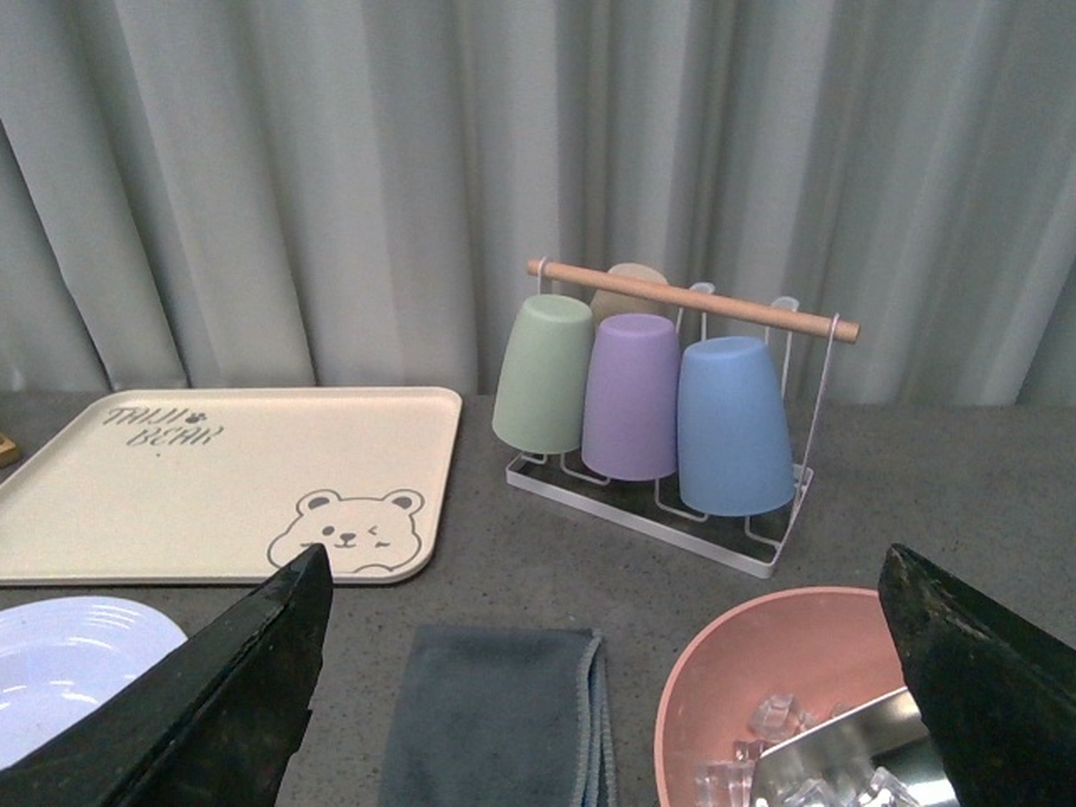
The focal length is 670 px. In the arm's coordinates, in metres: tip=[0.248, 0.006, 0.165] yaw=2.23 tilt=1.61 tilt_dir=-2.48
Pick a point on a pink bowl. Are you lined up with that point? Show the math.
Pink bowl: at (723, 664)
Where the gripper would land if lowered straight down: below the image
Offset right in the image ≈ 0.075 m
Offset up in the image ≈ 0.149 m
Image right, in the arm's axes = (cos(yaw), sin(yaw)) = (cos(2.23), sin(2.23)) = (-0.612, 0.790)
Image up, in the arm's axes = (-sin(yaw), cos(yaw)) = (-0.790, -0.612)
Move = offset right × image right + offset up × image up = 0.075 × (-0.612, 0.790) + 0.149 × (-0.790, -0.612) = (-0.164, -0.032) m
Goal = tip + move = (0.248, 0.006) + (-0.164, -0.032) = (0.084, -0.026) m
Length of the move = √((-0.164)² + (-0.032)²) = 0.167 m
Lined up (within 0.02 m)? 0.167 ≥ 0.02, so no
